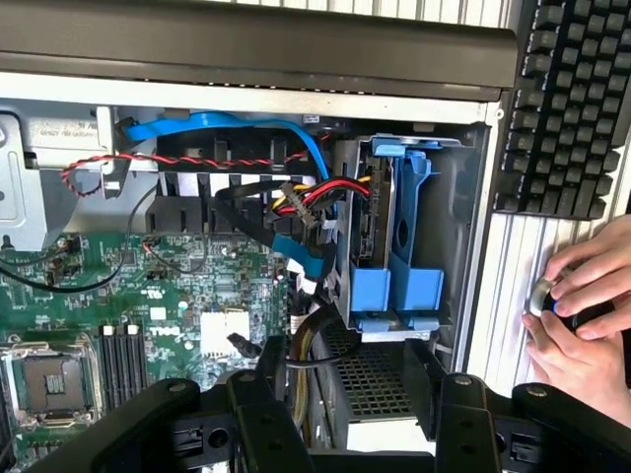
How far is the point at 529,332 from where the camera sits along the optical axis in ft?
1.468

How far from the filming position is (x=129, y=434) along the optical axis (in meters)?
0.080

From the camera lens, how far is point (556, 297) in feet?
1.310

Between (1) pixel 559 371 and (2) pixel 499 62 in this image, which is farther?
(1) pixel 559 371

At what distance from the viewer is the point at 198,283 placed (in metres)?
0.354

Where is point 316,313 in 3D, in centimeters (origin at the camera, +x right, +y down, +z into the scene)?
(0.1, 5.8, 30.9)

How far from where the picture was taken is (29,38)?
0.162 meters

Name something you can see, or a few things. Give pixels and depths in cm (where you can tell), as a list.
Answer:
- blue data cable (205, 121)
- keyboard (567, 108): 34.4 cm

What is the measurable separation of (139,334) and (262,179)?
0.204 metres

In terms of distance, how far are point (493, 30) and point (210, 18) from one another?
138mm

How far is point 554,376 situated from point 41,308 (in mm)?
515

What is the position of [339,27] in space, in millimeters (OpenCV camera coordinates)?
(11, -100, 180)

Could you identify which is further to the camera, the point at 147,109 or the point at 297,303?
the point at 297,303

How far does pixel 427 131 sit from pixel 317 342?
220mm

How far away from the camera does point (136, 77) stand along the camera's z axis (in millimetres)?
172

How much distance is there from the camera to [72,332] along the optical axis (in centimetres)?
34.9

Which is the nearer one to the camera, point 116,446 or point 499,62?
point 116,446

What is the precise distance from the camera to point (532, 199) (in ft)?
1.189
